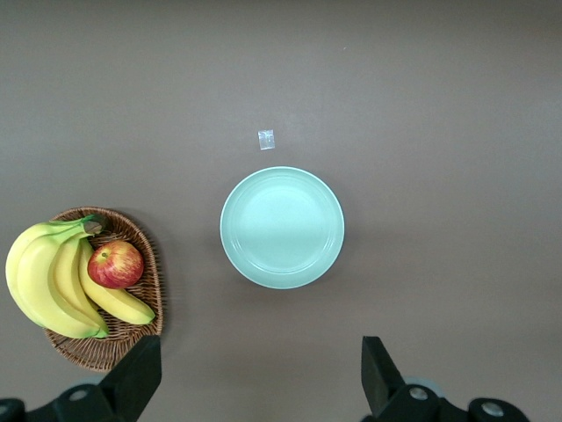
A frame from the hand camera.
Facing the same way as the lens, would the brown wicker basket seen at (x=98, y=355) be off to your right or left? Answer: left
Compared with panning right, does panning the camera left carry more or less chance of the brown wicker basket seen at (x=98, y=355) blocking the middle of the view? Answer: more
